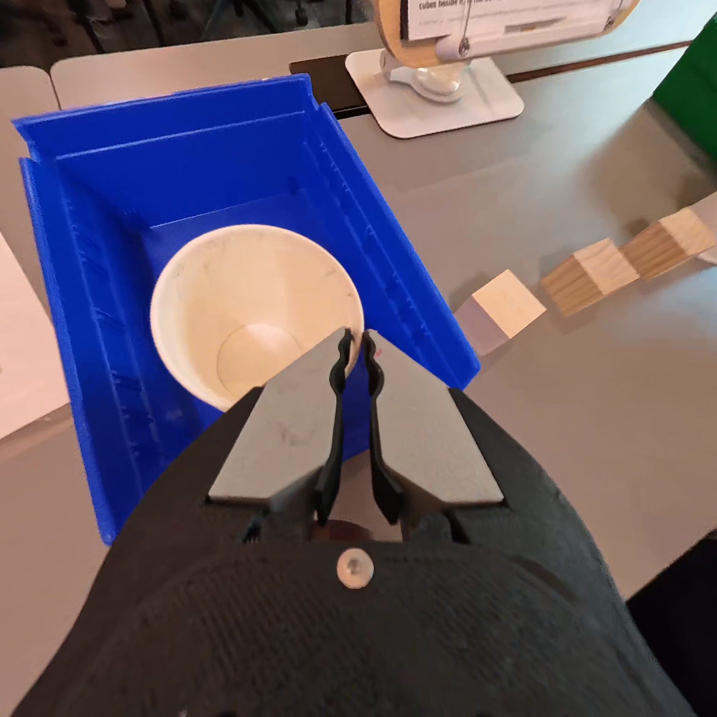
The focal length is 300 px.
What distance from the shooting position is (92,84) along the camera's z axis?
13.85 inches

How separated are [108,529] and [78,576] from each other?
0.130 m

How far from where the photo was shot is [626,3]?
0.323 metres

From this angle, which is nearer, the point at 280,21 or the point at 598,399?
the point at 598,399

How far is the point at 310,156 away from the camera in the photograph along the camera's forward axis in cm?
29.3

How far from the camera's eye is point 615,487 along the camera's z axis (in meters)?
0.279

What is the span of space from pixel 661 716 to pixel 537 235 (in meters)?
0.418

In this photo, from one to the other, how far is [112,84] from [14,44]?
1.911 meters

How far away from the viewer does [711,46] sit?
0.408 meters

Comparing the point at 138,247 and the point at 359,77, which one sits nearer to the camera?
the point at 138,247

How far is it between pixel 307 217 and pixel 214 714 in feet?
1.163

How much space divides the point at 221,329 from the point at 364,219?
5.82 inches

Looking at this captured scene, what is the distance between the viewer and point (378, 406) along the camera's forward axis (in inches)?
3.51

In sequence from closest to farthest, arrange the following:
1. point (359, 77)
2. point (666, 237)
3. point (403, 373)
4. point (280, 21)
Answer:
1. point (403, 373)
2. point (666, 237)
3. point (359, 77)
4. point (280, 21)

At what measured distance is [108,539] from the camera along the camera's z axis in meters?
0.138

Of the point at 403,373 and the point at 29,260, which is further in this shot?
the point at 29,260

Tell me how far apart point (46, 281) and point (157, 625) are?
0.694 ft

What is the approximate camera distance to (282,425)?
82 millimetres

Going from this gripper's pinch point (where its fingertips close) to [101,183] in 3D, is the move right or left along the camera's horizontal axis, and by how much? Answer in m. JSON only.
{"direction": "left", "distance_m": 0.213}

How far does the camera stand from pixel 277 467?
7.1 cm

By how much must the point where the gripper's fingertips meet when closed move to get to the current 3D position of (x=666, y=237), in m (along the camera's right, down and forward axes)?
(0.333, -0.116, 0.172)

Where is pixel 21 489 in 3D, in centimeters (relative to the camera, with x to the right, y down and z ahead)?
(-24.9, 9.7, 22.3)

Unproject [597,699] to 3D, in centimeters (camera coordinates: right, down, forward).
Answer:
(3.0, 4.3, 3.8)

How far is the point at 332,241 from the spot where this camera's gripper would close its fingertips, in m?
0.197

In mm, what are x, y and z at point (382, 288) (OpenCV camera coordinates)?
(20, -59, 254)

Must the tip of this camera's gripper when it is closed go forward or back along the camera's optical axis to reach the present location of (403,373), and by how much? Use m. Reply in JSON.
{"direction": "back", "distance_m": 0.051}

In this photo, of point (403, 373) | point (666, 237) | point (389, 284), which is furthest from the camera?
point (666, 237)
